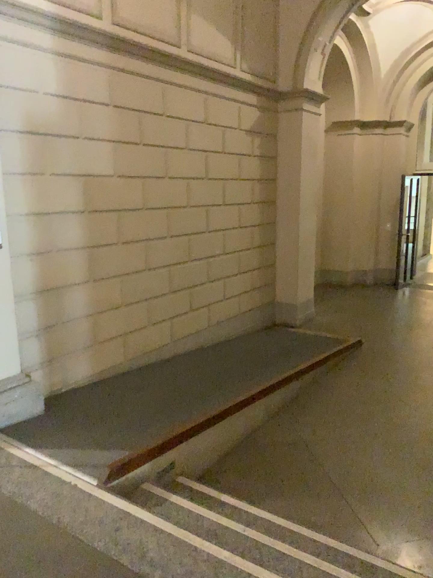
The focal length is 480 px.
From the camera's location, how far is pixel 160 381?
4.20 m

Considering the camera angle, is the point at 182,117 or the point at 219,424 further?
the point at 182,117

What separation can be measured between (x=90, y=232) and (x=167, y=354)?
5.23ft

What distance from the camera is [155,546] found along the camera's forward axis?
2072 mm

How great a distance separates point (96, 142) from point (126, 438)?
2.31 m

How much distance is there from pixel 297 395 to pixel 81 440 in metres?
2.18

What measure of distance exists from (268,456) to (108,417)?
1190mm

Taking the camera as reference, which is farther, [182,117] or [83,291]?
[182,117]

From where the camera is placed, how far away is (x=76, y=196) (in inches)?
148

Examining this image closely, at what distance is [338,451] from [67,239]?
8.51 ft

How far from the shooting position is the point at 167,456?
2932mm

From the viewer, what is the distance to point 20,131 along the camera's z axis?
328 centimetres

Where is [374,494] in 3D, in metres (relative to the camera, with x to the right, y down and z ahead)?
(1.00, 1.31, 3.06)

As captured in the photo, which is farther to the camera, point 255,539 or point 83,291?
point 83,291

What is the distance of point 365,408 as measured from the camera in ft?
13.9

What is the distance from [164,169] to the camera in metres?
4.57

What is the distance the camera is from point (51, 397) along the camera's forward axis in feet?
12.2

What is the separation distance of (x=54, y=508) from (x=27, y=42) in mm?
2926

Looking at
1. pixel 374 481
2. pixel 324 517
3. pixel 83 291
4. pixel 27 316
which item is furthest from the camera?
pixel 83 291

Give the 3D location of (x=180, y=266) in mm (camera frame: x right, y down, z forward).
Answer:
(-377, -212, 4906)

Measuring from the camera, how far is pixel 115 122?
4023mm

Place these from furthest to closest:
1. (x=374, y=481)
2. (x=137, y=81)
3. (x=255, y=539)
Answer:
(x=137, y=81), (x=374, y=481), (x=255, y=539)

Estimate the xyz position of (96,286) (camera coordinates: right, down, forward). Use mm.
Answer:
(-1006, -5, 4023)
